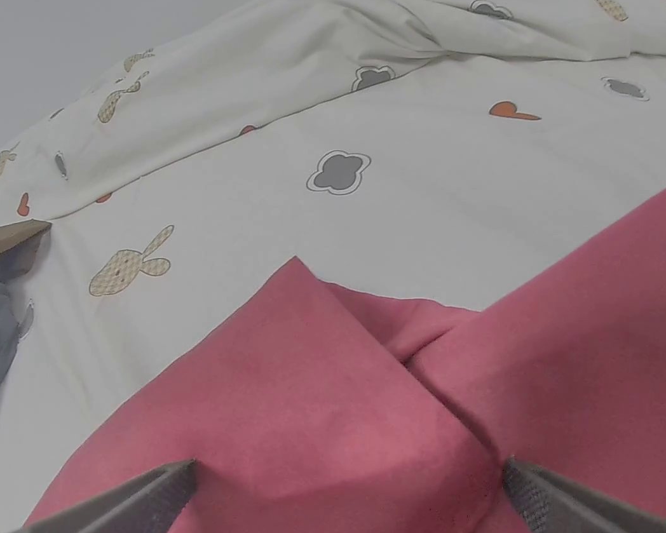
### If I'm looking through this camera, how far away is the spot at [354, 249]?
7.3 inches.

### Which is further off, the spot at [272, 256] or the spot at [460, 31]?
The spot at [460, 31].

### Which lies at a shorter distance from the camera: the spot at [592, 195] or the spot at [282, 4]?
The spot at [592, 195].

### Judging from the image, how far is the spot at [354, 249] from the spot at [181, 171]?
9.1 inches.

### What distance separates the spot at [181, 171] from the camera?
12.6 inches.

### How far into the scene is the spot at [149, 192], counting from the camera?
12.5 inches.

